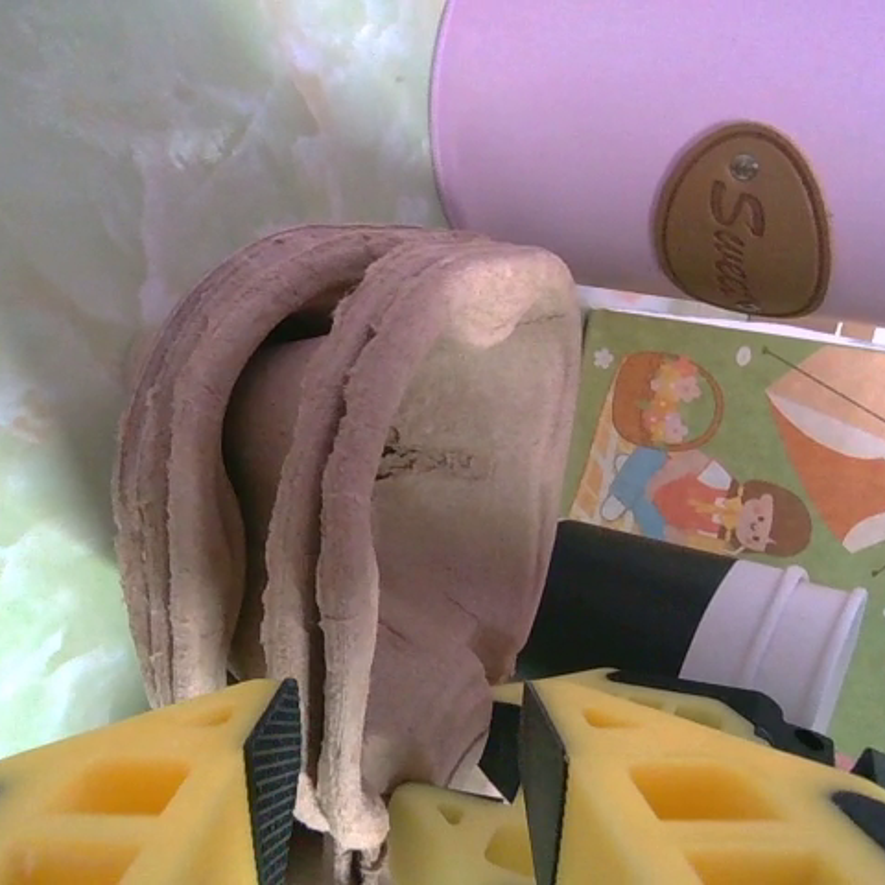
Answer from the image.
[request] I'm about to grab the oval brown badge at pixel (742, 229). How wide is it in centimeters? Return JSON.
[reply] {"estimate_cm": 3.7}
